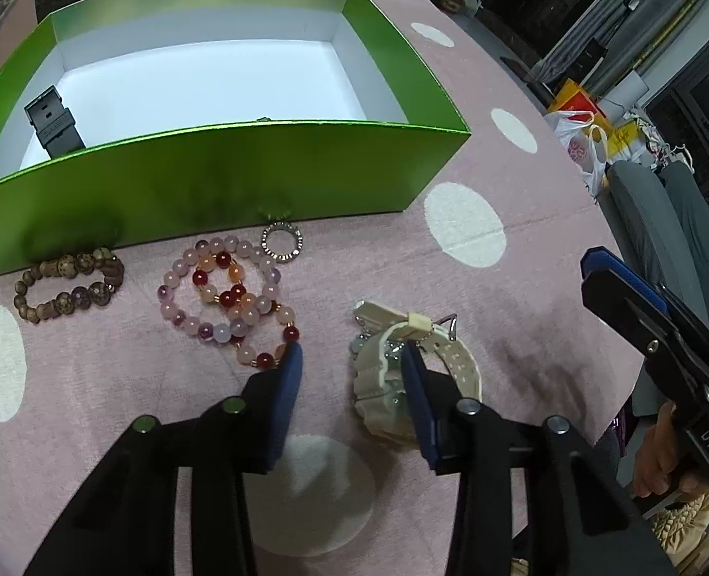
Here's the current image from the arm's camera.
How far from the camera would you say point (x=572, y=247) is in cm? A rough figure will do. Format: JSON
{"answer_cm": 25}
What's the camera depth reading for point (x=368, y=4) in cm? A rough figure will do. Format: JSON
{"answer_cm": 16}
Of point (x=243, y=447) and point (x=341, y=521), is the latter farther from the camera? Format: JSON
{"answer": true}
